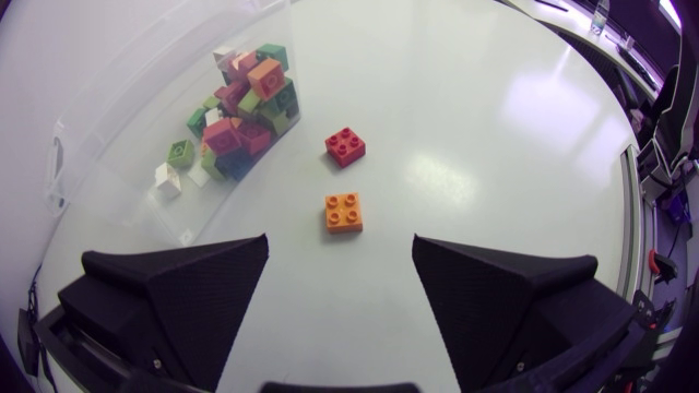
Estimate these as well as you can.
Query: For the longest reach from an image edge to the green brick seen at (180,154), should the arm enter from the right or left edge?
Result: right
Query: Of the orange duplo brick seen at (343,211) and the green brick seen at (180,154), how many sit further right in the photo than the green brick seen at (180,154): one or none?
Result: one
